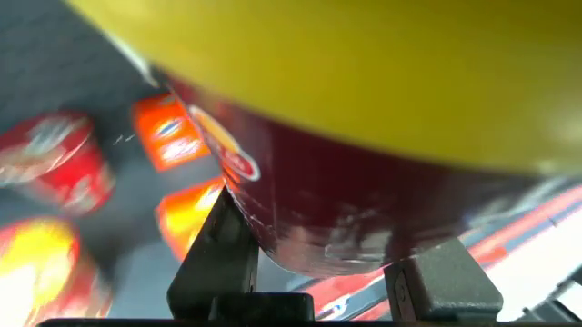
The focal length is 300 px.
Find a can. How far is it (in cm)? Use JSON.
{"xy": [53, 164], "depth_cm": 30.5}
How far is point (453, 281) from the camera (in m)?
0.071
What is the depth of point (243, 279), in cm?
7.5
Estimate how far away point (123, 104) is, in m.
0.393
